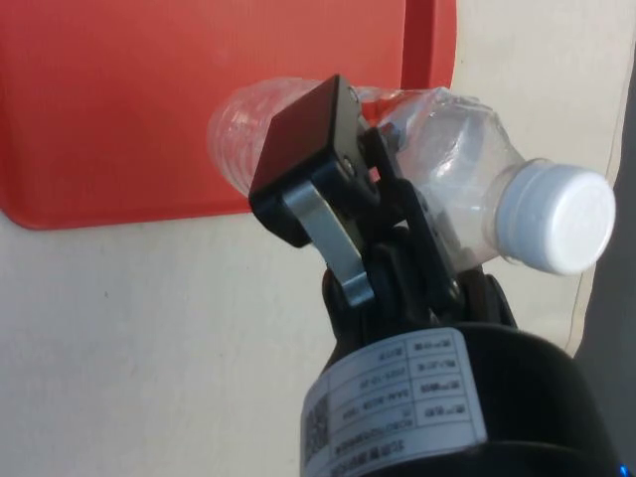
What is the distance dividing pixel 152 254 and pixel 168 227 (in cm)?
2.9

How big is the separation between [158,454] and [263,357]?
5.63 inches

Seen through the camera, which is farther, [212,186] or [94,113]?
[212,186]

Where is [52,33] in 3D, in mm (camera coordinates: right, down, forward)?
(-195, -158, 445)

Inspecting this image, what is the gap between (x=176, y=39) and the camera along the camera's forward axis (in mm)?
471

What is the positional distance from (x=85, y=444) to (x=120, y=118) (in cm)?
31.2

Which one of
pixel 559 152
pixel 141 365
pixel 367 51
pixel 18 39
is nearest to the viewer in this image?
pixel 18 39

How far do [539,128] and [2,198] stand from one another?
1.589 ft

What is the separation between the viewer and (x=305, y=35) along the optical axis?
0.500 m

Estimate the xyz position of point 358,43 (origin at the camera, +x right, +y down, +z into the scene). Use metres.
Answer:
(0.033, -0.175, 0.515)

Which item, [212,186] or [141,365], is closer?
[212,186]

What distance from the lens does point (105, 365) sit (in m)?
0.554

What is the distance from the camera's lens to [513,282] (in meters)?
0.663

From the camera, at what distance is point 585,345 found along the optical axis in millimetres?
732

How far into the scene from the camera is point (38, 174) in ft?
1.561

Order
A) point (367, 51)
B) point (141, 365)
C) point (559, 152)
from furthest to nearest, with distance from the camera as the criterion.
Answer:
point (559, 152)
point (141, 365)
point (367, 51)

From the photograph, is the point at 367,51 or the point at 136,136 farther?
the point at 367,51

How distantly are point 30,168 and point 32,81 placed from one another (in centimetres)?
6.6

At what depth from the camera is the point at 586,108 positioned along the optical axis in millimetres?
611

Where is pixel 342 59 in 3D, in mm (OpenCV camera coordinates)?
(19, -162, 516)

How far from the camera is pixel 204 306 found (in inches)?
22.17

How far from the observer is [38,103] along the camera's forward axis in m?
0.458

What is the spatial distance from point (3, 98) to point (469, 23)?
0.387 metres
